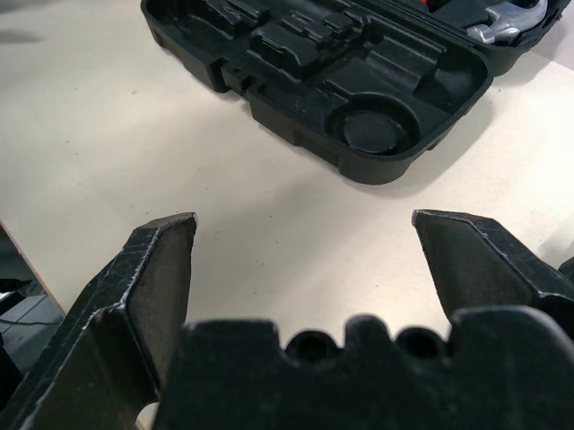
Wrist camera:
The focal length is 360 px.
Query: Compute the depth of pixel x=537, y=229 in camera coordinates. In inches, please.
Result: 8.0 in
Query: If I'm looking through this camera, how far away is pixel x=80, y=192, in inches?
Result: 8.2 in
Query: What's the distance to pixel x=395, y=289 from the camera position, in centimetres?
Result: 18.2 cm
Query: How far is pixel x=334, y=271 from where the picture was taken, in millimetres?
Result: 187 mm
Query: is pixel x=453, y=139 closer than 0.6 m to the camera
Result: yep
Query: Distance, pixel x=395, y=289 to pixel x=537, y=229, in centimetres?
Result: 9.8 cm
